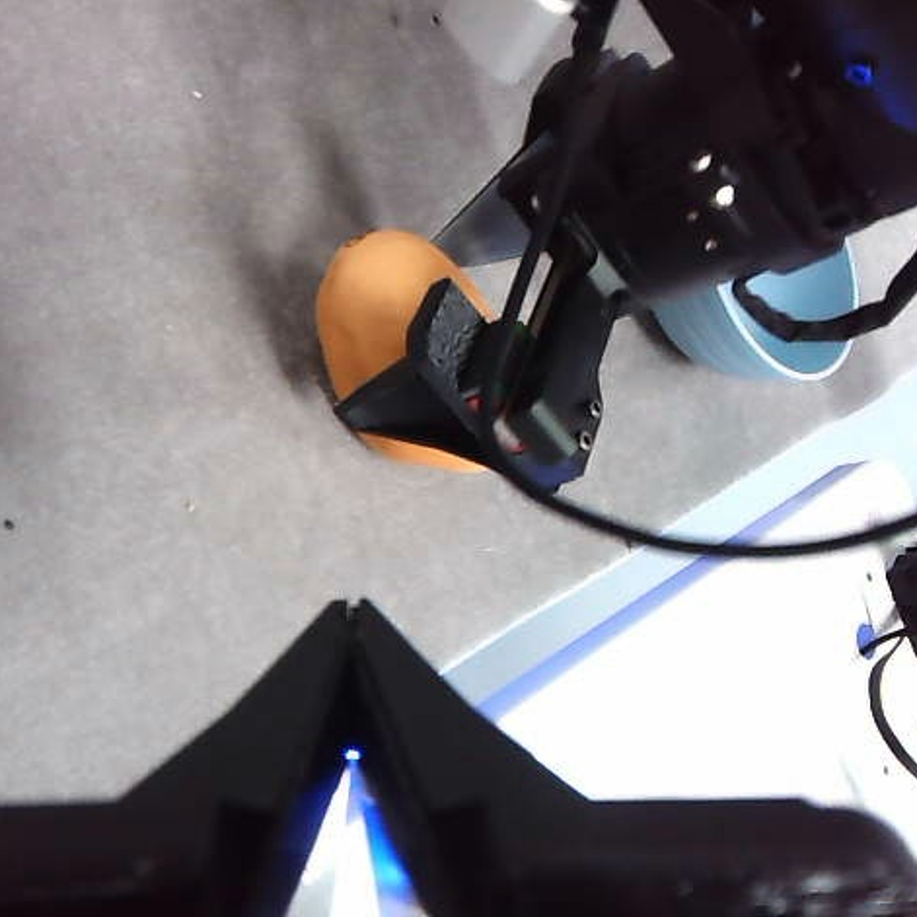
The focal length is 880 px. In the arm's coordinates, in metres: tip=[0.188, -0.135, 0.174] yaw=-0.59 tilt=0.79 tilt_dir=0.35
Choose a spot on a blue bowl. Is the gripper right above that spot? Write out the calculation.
Blue bowl: at (709, 328)
Going straight down, the gripper lands at: (65, 673)
Gap right in the image ≈ 0.260 m
Gap up in the image ≈ 0.149 m
Image right, in the arm's axes = (cos(yaw), sin(yaw)) = (cos(-0.59), sin(-0.59)) = (0.831, -0.556)
Image up, in the arm's axes = (-sin(yaw), cos(yaw)) = (0.556, 0.831)
Move = gap right × image right + gap up × image up = 0.260 × (0.831, -0.556) + 0.149 × (0.556, 0.831) = (0.299, -0.021) m
Goal = tip + move = (0.188, -0.135) + (0.299, -0.021) = (0.487, -0.156) m
Distance to move = √(0.299² + (-0.021)²) = 0.300 m
Lined up (within 0.02 m)? 0.300 ≥ 0.02, so no
